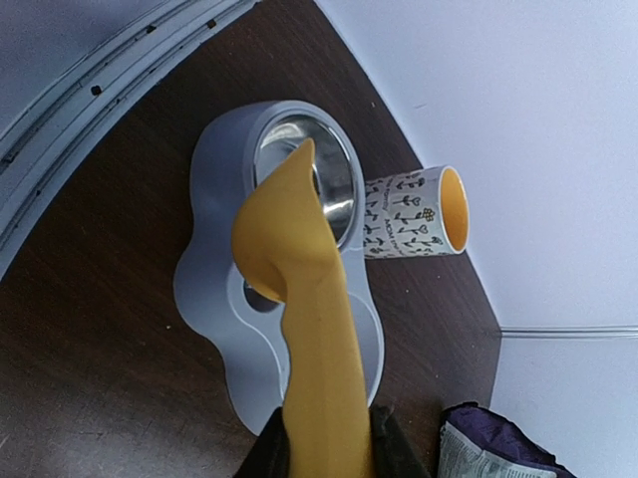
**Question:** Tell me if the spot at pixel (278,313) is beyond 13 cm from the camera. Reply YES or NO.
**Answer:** YES

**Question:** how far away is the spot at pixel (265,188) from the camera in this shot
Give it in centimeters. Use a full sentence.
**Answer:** The camera sees the spot at pixel (265,188) at a depth of 14.2 cm.

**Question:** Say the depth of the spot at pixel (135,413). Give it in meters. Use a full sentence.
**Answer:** In this image, the depth of the spot at pixel (135,413) is roughly 0.183 m.

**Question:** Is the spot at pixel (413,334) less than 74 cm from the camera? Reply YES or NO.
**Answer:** YES

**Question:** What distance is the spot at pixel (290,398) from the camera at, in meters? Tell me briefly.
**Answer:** The spot at pixel (290,398) sits 0.084 m from the camera.

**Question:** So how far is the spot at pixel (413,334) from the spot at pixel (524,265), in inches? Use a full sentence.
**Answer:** In the real scene, the spot at pixel (413,334) and the spot at pixel (524,265) are separated by 16.7 in, point to point.

